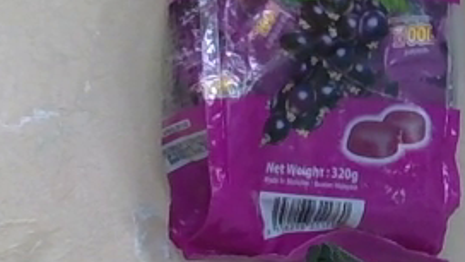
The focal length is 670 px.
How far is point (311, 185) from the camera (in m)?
0.301
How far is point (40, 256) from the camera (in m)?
0.324
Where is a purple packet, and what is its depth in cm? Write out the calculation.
Pixel: (311, 129)
Edges: (171, 83), (451, 91)
Apparent span = √((451 − 171)² + (91 − 83)²) = 280 px
Physical span ≈ 12.8 cm
Distance = focal length × physical span / apparent span = 670 × 12.8 / 280 = 30.6 cm
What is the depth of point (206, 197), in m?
0.286
